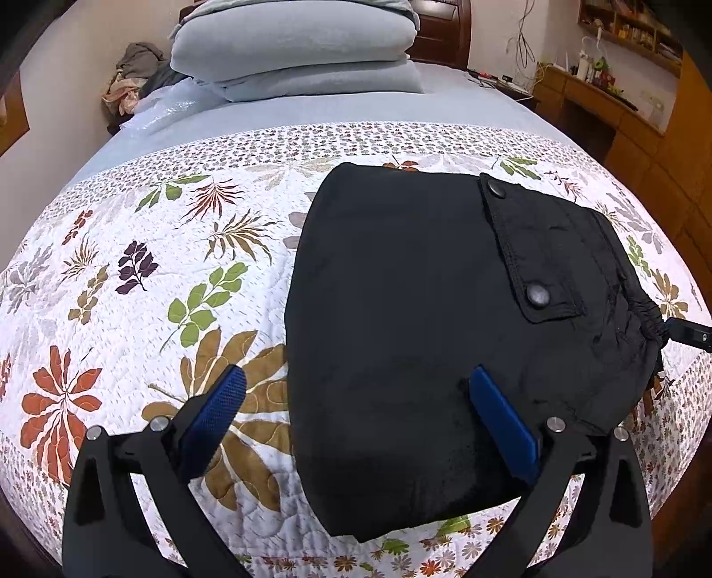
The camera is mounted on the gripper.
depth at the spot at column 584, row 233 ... 6.4 inches
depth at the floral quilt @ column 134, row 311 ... 7.8 inches
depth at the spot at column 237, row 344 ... 7.5 inches
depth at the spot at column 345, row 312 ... 5.1 inches
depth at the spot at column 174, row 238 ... 10.4 inches
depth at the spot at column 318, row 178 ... 13.7 inches
